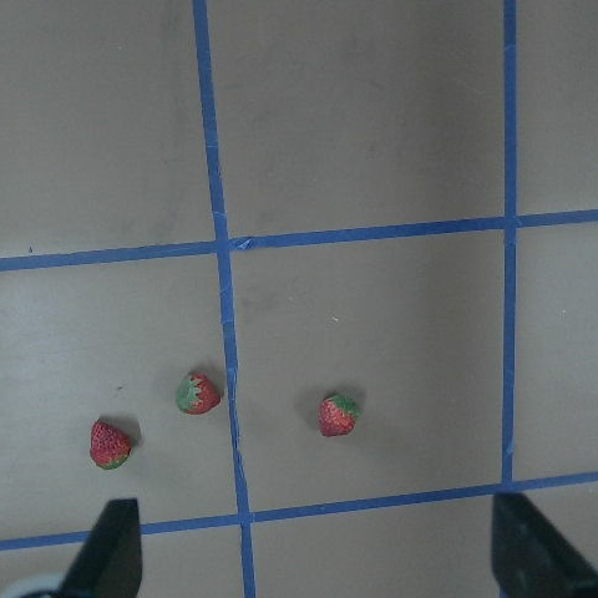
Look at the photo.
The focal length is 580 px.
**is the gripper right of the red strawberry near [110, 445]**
yes

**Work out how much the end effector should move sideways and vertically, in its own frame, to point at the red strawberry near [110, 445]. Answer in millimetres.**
left by 139 / down by 85

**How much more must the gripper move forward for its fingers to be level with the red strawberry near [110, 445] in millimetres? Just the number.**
282

